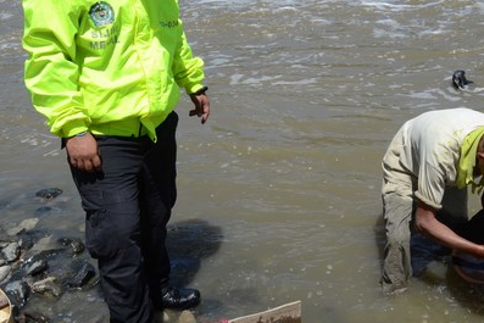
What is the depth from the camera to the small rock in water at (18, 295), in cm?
399.2
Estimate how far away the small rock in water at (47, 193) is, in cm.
527.0
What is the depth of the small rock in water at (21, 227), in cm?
479.3
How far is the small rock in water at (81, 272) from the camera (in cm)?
417.6
